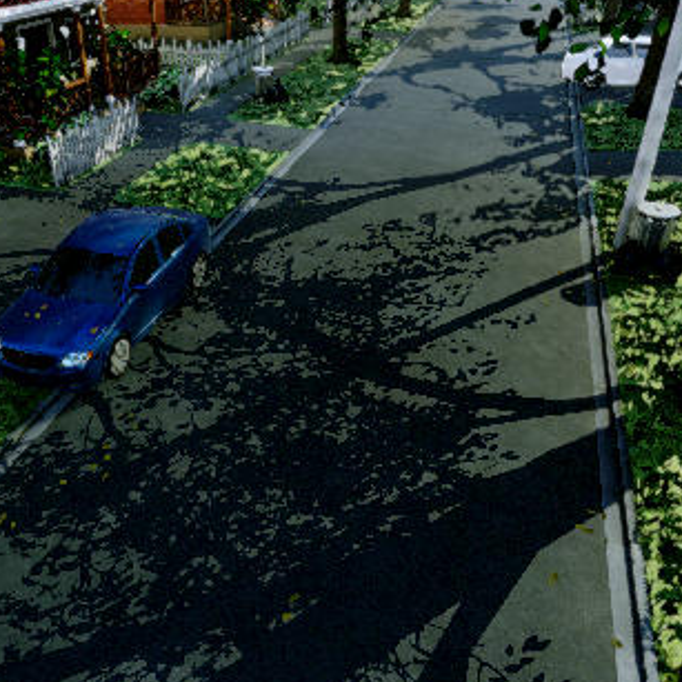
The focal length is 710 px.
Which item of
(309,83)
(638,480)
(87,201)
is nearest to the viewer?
(638,480)

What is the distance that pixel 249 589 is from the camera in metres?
6.77

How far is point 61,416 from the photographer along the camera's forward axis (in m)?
8.87

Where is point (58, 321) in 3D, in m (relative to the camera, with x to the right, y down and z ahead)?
(-3.79, -0.27, 9.07)

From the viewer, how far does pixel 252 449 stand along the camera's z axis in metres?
8.49

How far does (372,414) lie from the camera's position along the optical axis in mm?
9208

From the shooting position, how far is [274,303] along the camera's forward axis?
38.0 ft

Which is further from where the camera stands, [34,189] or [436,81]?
[436,81]

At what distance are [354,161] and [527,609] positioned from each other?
13.2 meters

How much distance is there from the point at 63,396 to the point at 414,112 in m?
16.0

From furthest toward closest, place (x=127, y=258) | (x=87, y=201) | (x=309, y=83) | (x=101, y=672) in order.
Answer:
(x=309, y=83) → (x=87, y=201) → (x=127, y=258) → (x=101, y=672)

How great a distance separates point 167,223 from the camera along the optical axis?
10.8 m

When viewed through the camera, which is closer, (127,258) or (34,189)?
(127,258)

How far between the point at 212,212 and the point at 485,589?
10.2m

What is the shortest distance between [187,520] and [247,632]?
1.52 metres

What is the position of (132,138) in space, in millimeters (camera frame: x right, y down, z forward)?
(-5637, -5394, 18399)

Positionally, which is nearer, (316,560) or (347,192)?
(316,560)

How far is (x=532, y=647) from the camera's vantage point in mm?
6506

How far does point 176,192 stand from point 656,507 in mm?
11486

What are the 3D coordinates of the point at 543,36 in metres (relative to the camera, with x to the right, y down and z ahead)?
(1.32, -2.04, 4.97)

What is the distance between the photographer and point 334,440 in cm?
871

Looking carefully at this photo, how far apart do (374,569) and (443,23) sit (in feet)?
116

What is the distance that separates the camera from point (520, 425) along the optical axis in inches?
362
